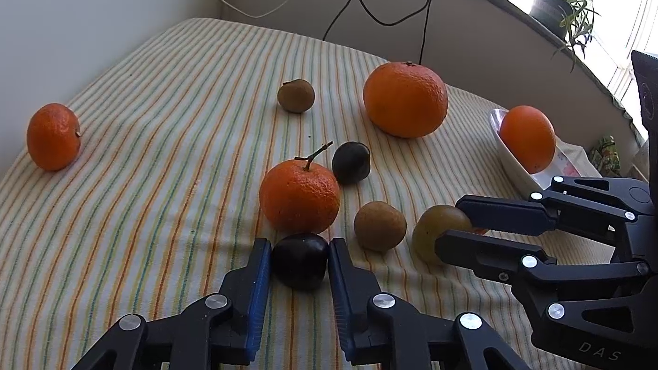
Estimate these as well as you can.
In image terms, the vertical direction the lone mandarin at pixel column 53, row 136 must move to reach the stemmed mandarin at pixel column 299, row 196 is down.
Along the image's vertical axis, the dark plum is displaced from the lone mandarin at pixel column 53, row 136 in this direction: down.
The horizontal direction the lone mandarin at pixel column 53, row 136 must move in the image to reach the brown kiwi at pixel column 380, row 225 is right.
